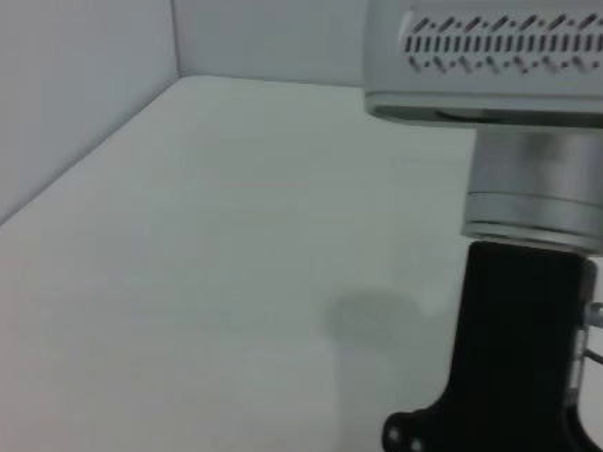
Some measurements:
### how much behind the surface at (x=512, y=301) is the surface at (x=23, y=326)
(Unit: centimetres)
23.6

### How far into the scene is the surface at (x=364, y=400), counting from the camera? (Unit: centimetres)
48.6

### Is the surface at (x=210, y=25) further back in the scene than the surface at (x=91, y=205)? Reply YES or NO.
YES

### Checking: how far is the surface at (x=81, y=424) from my camera right now? (Unit: centimetres)
46.9

### Is the surface at (x=519, y=249) more distant from the camera than 70 cm? Reply YES or NO.
NO

### how far the surface at (x=364, y=400) from the surface at (x=210, y=25)
(Unit: centimetres)
54.2

